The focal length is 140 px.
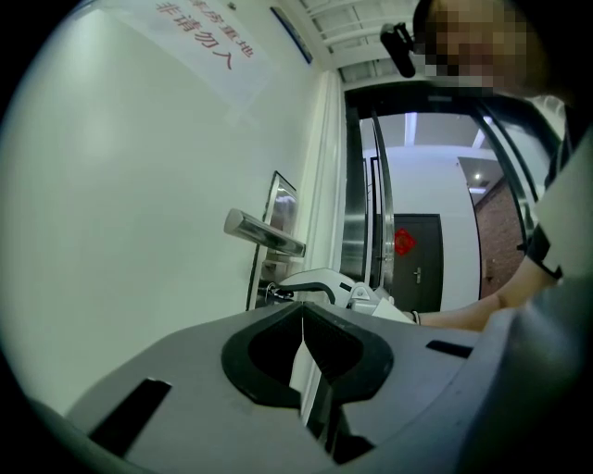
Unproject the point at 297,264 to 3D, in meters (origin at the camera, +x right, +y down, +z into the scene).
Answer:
(0.000, 0.055, 0.266)

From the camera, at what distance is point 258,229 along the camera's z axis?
11.7 centimetres

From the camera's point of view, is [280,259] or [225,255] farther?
[280,259]

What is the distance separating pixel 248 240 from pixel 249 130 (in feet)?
0.59

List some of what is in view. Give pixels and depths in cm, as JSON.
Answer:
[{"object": "handle", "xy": [265, 233], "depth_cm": 12.6}]

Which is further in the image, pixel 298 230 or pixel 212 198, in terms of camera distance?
pixel 298 230

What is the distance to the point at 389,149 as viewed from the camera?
92.59 inches

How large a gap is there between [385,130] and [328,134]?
3312mm

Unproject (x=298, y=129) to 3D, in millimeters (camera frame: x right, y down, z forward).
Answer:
(2, -270, 302)

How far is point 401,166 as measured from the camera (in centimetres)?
217.3

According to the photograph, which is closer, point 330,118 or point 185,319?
point 185,319

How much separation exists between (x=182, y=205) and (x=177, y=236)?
0.03m

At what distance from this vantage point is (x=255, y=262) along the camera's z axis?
20.0 centimetres

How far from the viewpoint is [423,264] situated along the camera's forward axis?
1765mm

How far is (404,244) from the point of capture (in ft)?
6.45

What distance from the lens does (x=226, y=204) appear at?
162 mm

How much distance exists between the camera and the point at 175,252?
11.2 cm

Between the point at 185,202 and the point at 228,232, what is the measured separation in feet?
0.23
